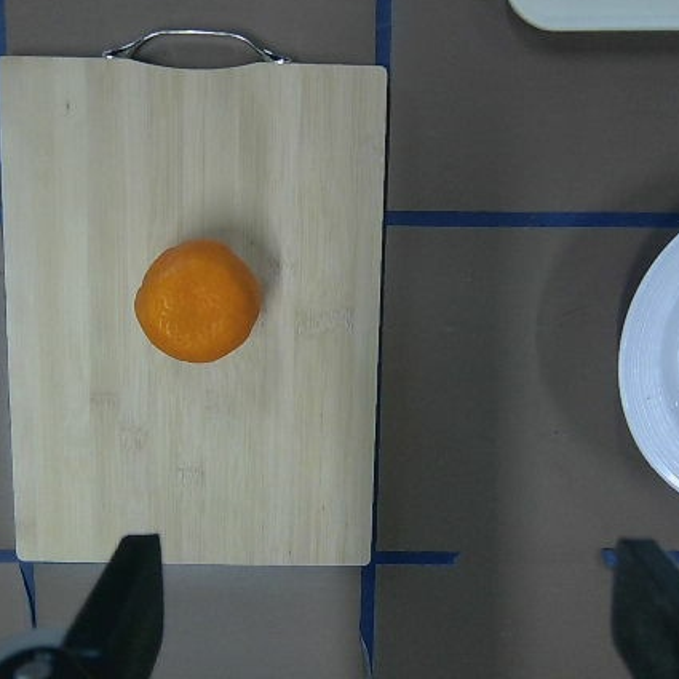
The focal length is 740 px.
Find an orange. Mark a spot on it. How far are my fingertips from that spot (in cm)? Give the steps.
Where the fingertips would meet: pixel (381, 564), depth ≈ 16.0 cm
Orange: pixel (200, 301), depth ≈ 42.0 cm
Forward = object depth − fingertip depth = 42.0 − 16.0 = 26.0 cm
Right of the fingertips ≈ -8.2 cm
Down from the fingertips ≈ -5.6 cm
Distance = √(forward² + right² + down²) = √(26.0² + (-8.2)² + (-5.6)²) = 27.8 cm
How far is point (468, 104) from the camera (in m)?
0.476
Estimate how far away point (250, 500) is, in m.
0.509
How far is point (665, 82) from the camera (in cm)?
47.6
